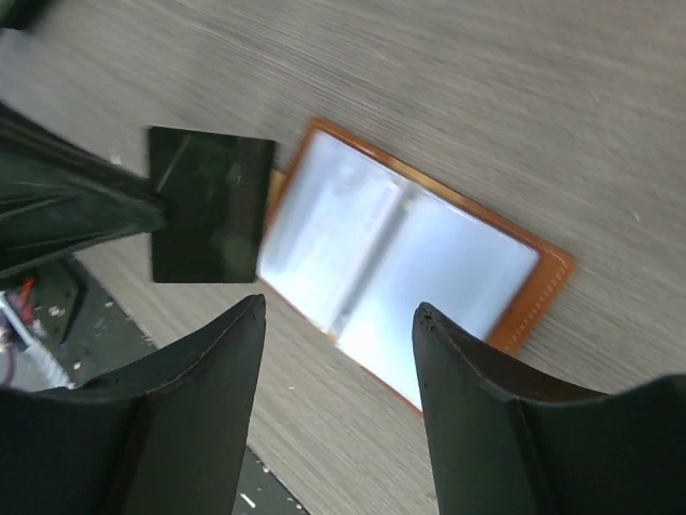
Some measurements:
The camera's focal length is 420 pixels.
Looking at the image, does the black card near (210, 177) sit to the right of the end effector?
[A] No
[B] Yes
[A]
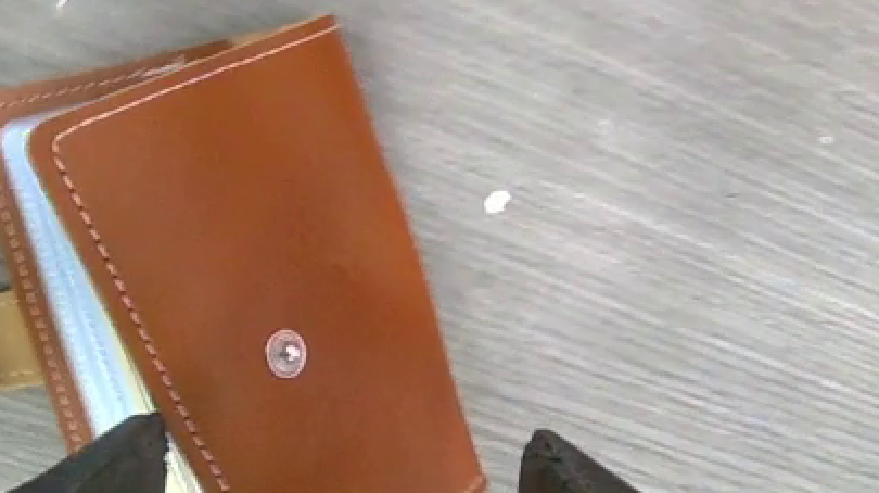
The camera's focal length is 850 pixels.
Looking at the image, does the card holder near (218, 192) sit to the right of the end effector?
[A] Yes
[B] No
[B]
